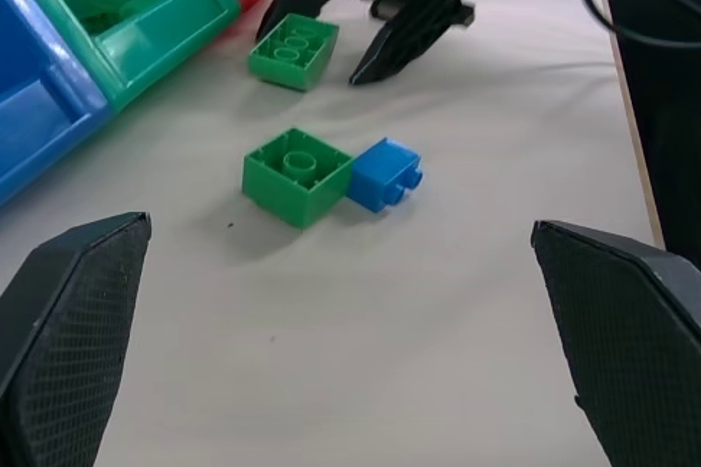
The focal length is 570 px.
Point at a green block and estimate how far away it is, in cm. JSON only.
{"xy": [294, 176], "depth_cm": 22.2}
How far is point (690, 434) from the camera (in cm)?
6.2
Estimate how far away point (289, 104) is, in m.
0.295
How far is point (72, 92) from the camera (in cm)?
21.1
